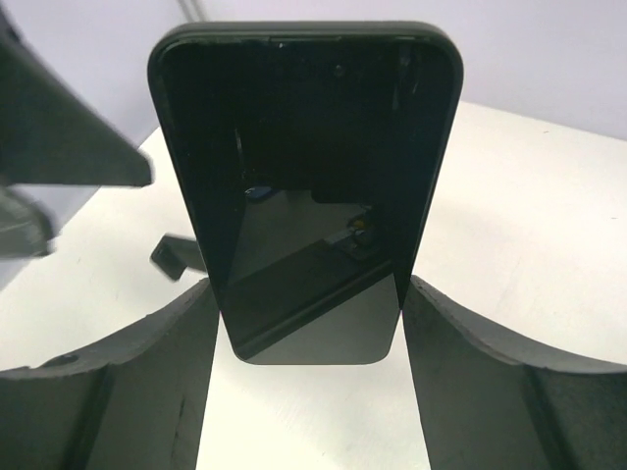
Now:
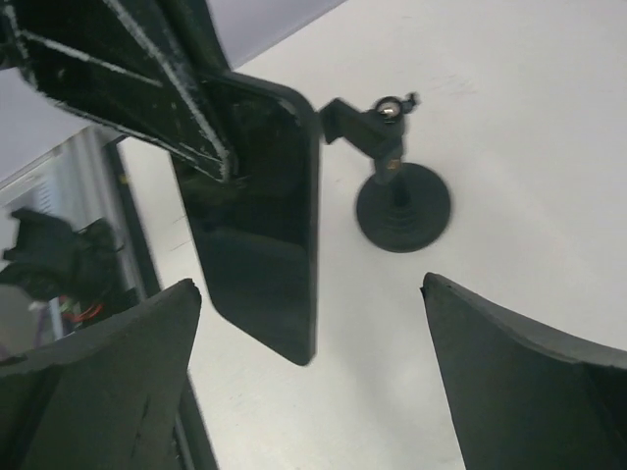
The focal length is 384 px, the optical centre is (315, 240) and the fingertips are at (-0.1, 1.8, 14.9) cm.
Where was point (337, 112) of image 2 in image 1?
[171, 248]
